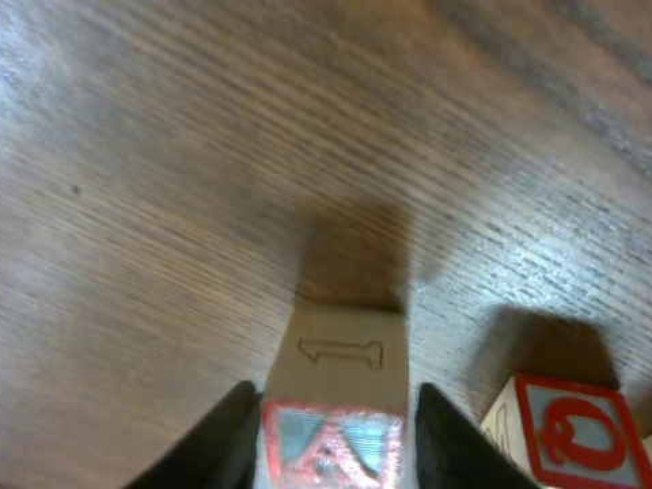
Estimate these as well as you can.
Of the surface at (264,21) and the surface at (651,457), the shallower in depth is the surface at (264,21).
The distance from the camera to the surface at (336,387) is 90 millimeters.
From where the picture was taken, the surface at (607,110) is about 72 millimeters away.
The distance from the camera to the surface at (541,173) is 81 millimeters.
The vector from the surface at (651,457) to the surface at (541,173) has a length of 97 millimeters.
